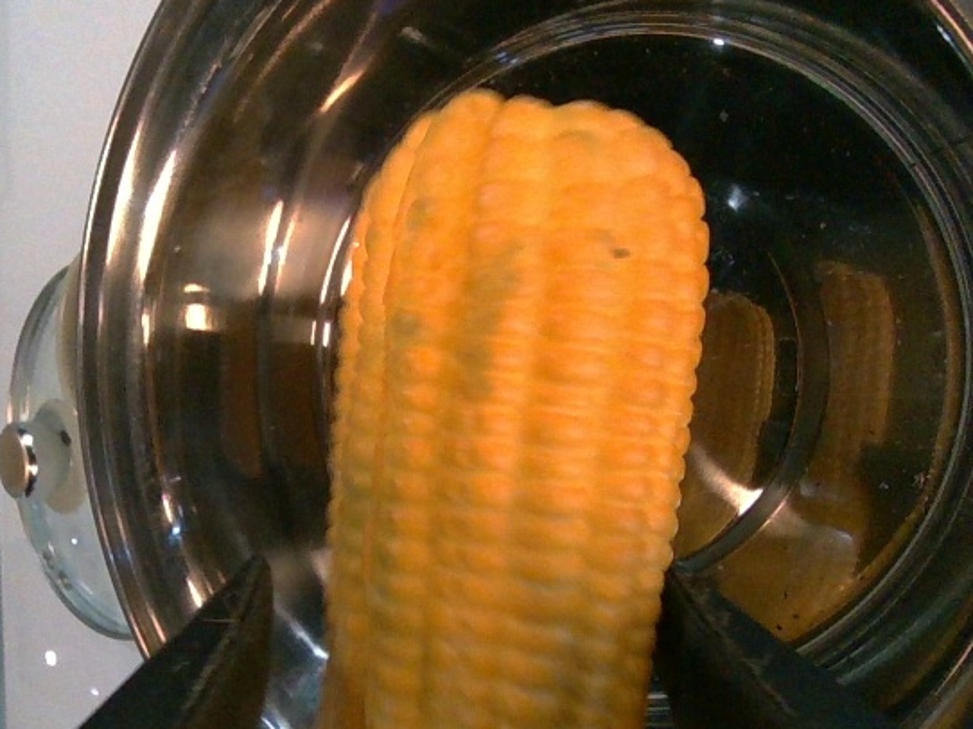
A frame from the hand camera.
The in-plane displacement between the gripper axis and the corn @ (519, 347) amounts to 0.006 m to the right and 0.035 m up.
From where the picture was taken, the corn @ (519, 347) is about 0.084 m away.
